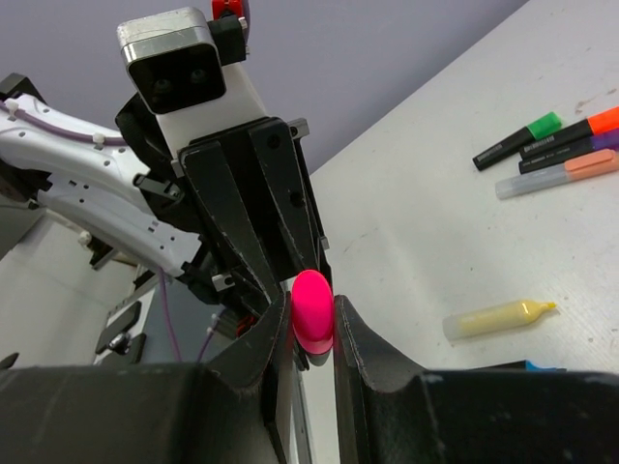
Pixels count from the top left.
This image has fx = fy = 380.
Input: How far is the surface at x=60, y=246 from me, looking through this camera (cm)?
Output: Its depth is about 277.1 centimeters.
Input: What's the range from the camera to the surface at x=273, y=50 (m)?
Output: Close to 0.679 meters.
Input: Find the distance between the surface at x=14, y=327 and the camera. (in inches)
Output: 88.2 inches or so.
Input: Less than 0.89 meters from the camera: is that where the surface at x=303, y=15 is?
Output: Yes
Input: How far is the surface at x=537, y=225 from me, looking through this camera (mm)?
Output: Depth: 399 millimeters.
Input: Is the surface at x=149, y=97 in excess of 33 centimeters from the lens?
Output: No
